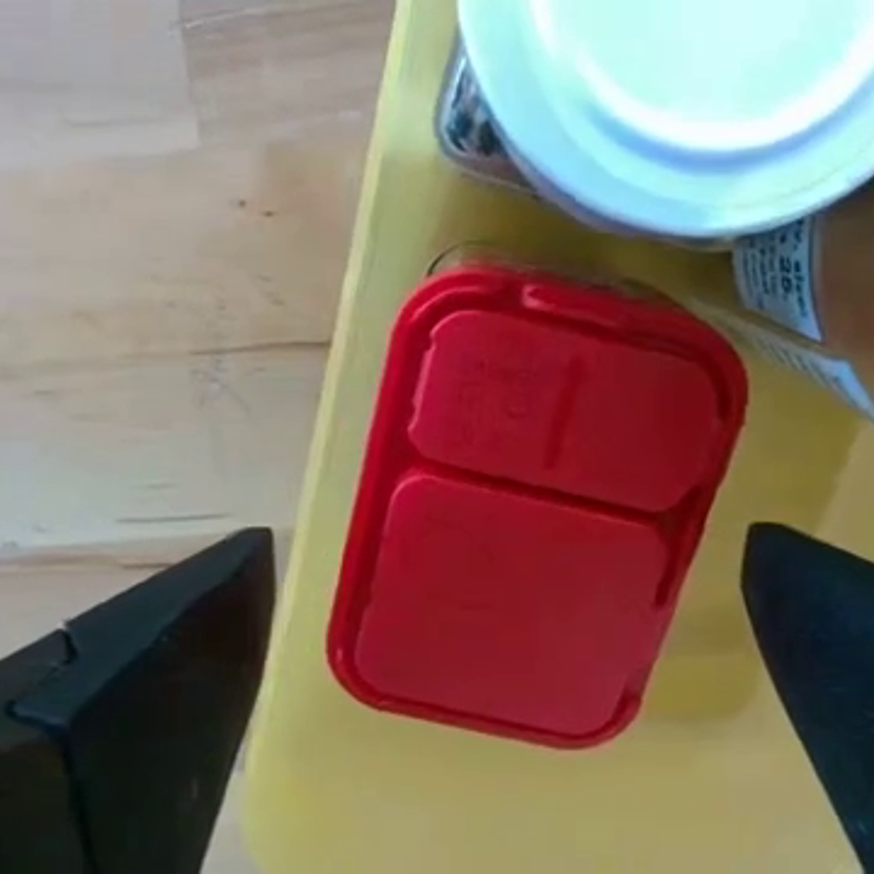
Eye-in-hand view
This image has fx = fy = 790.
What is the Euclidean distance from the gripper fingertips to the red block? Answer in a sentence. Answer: The distance separating the red block from the fingertips is 0.4 cm.
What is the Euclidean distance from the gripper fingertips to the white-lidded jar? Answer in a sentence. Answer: The distance separating the white-lidded jar from the fingertips is 6.4 cm.
